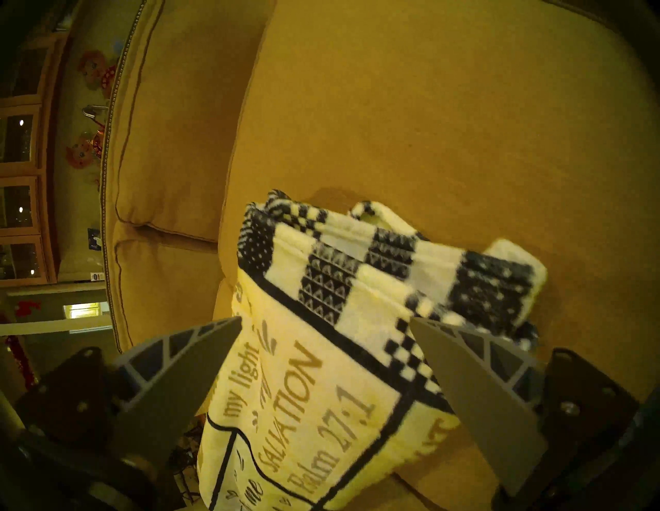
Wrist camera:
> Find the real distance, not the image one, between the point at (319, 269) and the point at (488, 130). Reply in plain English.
Close to 6.9in.
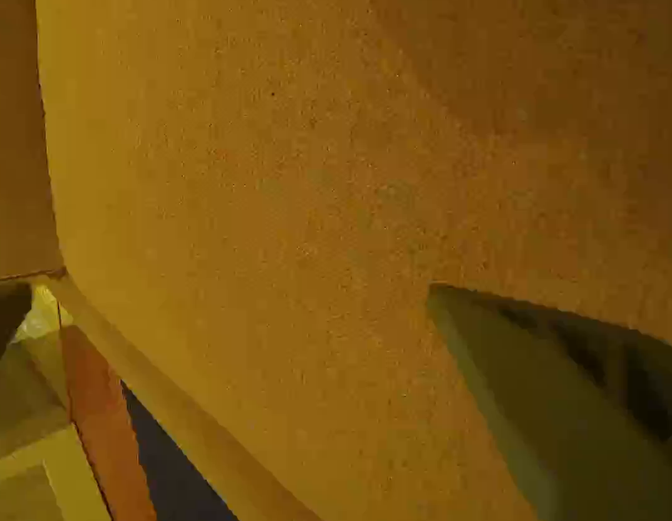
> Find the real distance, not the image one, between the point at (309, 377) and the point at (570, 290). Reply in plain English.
Close to 6.9in.
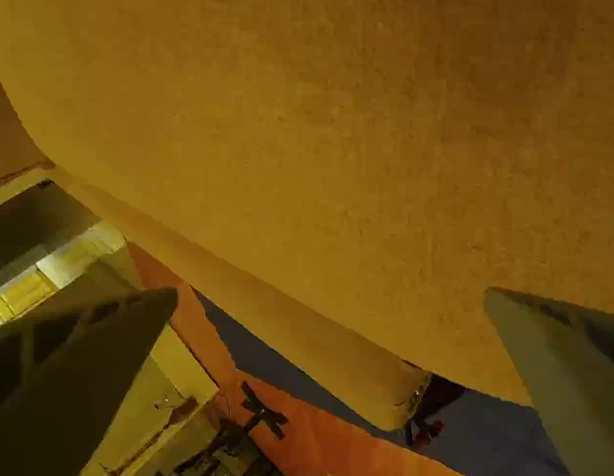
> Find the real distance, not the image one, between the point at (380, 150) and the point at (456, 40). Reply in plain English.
Close to 2.4in.
